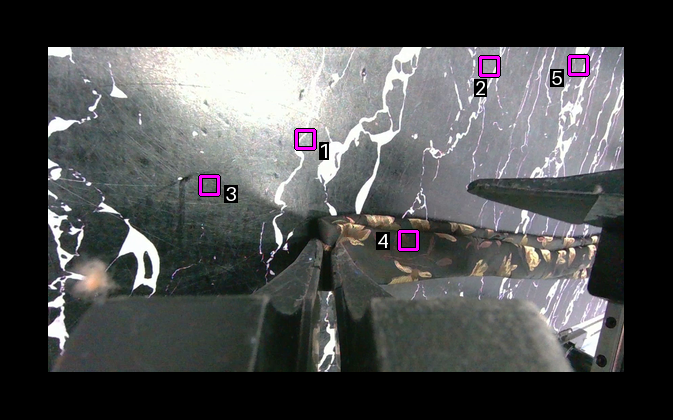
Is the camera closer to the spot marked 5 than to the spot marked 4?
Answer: no
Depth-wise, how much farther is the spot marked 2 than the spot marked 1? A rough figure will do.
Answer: 5 cm
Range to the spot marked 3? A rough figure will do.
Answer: 11 cm
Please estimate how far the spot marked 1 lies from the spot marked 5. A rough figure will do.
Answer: 27 cm
